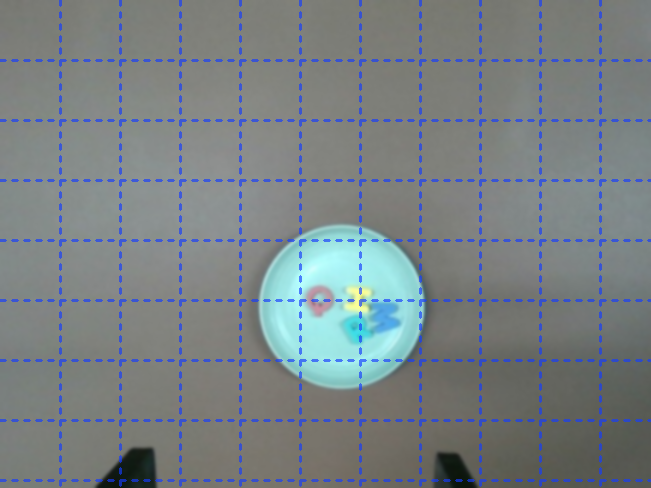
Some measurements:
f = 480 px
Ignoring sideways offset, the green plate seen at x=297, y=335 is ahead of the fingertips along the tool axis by 17.1 inches.
